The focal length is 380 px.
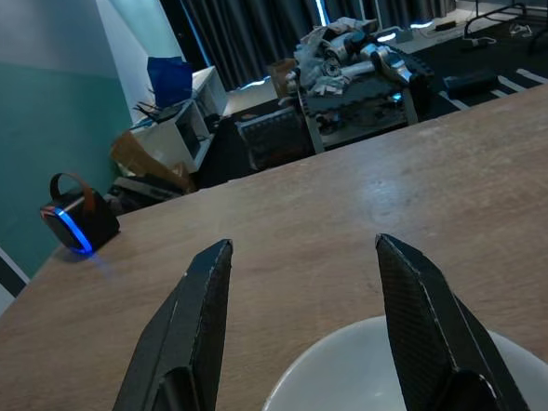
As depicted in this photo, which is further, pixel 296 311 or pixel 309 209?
pixel 309 209

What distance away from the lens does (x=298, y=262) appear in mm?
350

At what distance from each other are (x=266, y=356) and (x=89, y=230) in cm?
37.0

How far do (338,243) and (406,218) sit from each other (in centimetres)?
6.5

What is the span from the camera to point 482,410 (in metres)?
0.066

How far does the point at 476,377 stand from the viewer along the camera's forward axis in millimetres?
65

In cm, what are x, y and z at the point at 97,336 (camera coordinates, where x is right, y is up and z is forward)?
(-17.1, -12.6, 36.9)

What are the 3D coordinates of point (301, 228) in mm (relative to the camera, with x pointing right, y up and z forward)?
(28, -24, 394)

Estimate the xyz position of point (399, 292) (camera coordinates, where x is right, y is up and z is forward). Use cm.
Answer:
(3.0, -2.1, 9.1)

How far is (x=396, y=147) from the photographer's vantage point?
0.462m

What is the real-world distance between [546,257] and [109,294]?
0.409m

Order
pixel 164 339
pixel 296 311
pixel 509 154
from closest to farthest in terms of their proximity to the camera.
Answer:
pixel 164 339 < pixel 296 311 < pixel 509 154

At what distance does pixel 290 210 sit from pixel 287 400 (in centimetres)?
24.5

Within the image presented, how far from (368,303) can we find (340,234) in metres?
0.092

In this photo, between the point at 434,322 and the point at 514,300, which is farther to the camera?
the point at 514,300

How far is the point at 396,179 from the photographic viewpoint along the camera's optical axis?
0.403m

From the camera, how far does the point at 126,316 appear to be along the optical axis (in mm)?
378

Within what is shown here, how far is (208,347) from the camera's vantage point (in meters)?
0.076

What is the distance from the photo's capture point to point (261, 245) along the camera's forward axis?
1.286ft

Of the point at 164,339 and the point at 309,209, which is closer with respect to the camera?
the point at 164,339

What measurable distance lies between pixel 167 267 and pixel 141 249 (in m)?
0.074

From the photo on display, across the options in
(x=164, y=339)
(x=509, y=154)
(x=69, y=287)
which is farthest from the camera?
(x=69, y=287)

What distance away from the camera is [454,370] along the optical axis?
0.065m
